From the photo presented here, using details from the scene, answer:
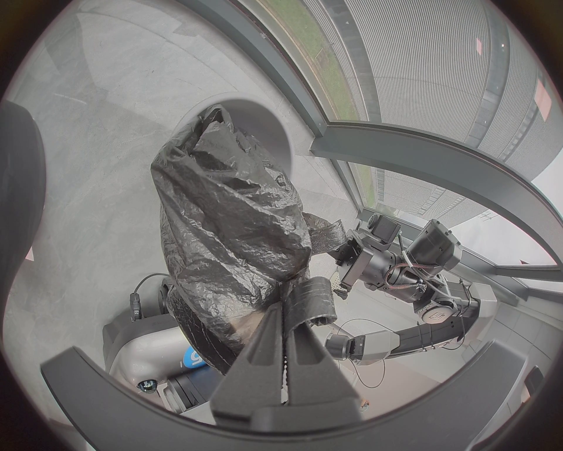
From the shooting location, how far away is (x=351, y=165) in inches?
37.04

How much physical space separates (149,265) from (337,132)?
85.0 cm

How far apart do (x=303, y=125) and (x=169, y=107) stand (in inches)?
19.59

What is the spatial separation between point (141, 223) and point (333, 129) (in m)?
0.781

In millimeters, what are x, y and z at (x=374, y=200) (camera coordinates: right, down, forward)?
(955, -258, 1398)

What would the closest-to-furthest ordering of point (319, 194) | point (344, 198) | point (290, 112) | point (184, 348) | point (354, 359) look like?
point (184, 348) < point (354, 359) < point (290, 112) < point (319, 194) < point (344, 198)

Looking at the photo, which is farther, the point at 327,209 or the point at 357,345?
the point at 327,209

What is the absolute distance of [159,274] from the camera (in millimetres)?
367

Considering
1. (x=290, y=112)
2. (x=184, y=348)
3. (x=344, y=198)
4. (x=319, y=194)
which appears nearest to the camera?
(x=184, y=348)

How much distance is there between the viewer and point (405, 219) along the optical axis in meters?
1.353

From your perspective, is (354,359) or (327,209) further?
(327,209)

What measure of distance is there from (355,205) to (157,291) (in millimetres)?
1705

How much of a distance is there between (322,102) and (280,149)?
46.2 cm

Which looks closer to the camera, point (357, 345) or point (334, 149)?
point (357, 345)

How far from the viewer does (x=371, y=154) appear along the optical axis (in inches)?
19.81

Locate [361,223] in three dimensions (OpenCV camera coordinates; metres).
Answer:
(1.078, -0.038, 1.891)

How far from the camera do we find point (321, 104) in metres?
0.506

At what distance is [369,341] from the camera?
350 millimetres

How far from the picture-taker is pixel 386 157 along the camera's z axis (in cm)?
47.1

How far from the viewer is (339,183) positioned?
3.310 ft

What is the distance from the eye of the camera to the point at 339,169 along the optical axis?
876 mm

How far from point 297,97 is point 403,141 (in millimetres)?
430

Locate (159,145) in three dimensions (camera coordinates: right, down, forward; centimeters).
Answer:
(-28.1, -18.6, 26.4)
